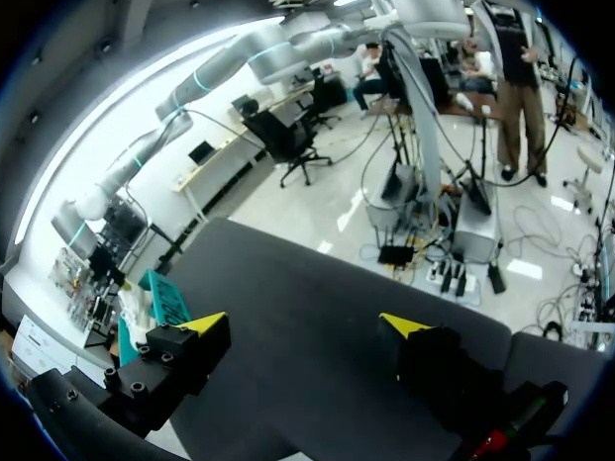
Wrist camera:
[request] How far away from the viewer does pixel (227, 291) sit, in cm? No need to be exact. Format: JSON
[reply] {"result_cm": 58}
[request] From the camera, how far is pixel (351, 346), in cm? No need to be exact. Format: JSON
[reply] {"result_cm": 34}
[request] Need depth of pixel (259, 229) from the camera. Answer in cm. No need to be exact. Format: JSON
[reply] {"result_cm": 212}
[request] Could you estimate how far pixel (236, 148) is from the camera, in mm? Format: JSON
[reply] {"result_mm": 3245}
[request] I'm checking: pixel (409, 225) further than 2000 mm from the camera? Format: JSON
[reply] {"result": false}
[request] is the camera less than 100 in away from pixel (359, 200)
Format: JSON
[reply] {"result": true}
